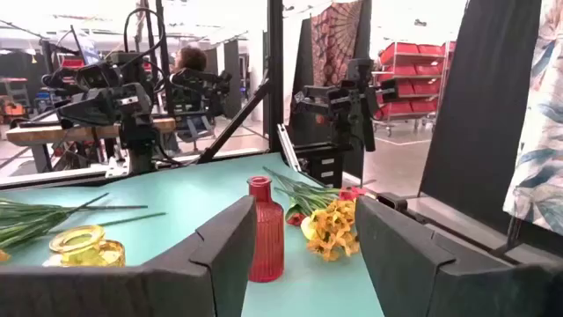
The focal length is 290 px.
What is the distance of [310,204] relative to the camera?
0.503 meters

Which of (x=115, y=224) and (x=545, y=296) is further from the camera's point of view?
(x=115, y=224)

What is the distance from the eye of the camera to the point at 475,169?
209.8 centimetres

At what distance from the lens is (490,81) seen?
195.8 centimetres

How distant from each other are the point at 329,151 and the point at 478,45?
1.857 m

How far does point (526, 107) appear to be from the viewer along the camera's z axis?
1.734m

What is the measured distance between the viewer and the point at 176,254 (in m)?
0.063

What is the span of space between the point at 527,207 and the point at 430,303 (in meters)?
2.153

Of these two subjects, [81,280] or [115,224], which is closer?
[81,280]

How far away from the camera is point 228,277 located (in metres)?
0.068

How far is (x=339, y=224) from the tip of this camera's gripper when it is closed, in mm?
329

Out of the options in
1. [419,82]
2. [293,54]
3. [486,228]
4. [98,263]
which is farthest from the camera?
[419,82]

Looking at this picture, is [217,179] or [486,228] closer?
[217,179]

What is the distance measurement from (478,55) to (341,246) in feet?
7.421

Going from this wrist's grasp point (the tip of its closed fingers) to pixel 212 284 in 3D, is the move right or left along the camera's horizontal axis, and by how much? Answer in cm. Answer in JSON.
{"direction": "left", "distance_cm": 2.5}

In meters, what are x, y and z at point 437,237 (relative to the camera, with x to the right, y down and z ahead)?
(0.039, 0.019, 0.071)

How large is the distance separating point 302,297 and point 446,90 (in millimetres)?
2498

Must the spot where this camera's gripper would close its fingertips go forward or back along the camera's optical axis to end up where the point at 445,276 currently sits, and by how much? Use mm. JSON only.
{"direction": "back", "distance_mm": 52}

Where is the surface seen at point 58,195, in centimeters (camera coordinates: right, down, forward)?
(-47.9, 7.3, 60.0)

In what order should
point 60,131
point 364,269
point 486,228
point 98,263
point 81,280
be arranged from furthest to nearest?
point 486,228
point 60,131
point 364,269
point 98,263
point 81,280

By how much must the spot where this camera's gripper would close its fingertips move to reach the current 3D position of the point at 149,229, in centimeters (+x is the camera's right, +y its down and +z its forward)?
(-23.2, 9.5, 36.2)

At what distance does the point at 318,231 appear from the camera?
432mm

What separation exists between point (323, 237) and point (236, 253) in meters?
0.374

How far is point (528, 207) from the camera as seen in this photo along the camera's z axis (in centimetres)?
166.3

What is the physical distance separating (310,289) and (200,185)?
15.43 inches

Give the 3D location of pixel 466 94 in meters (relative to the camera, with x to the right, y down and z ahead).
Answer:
(1.392, -0.503, 2.147)

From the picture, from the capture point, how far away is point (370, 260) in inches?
3.61
